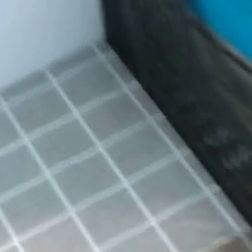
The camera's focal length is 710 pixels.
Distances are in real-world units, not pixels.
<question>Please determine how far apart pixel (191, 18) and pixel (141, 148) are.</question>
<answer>146 mm</answer>
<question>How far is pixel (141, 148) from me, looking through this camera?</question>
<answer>610 mm</answer>
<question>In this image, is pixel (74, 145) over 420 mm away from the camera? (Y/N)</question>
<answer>Y</answer>
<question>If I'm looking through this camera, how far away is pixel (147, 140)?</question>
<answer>615 mm</answer>
